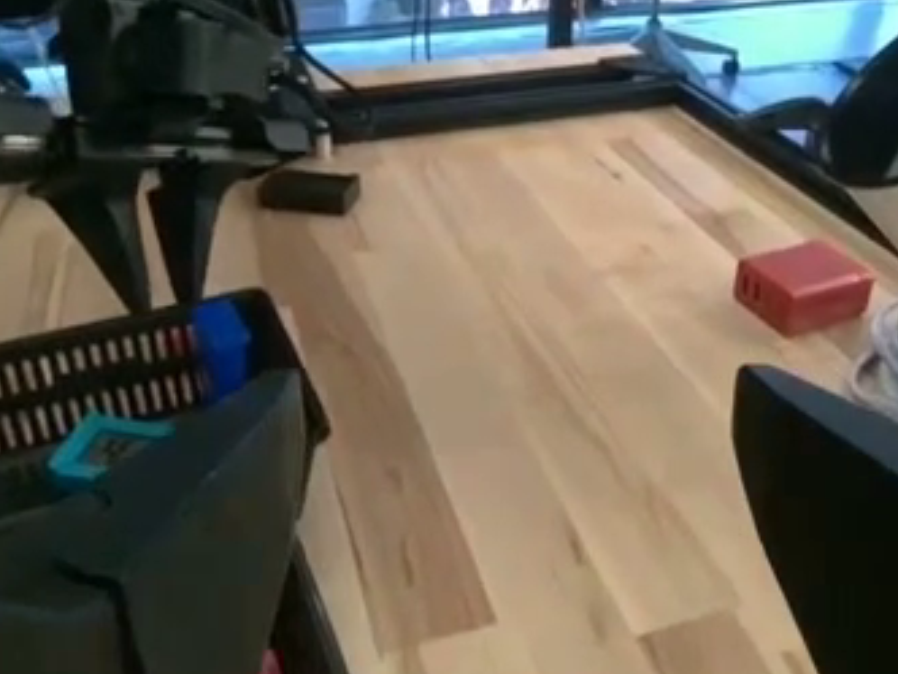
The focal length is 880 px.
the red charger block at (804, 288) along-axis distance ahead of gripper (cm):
32
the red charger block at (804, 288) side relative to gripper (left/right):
right
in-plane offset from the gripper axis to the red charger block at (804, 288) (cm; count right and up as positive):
(17, -12)
